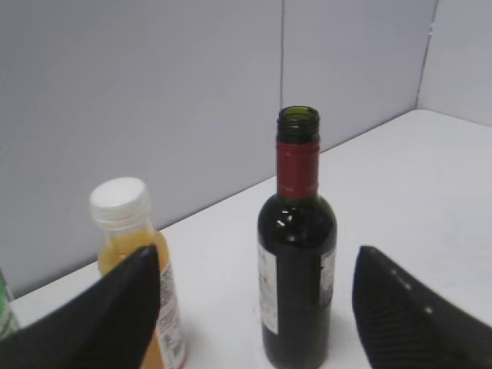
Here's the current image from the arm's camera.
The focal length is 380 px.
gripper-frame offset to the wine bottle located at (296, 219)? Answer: Move 0.031 m right, 0.048 m down and 0.133 m forward.
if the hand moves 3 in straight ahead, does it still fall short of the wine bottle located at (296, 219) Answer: yes
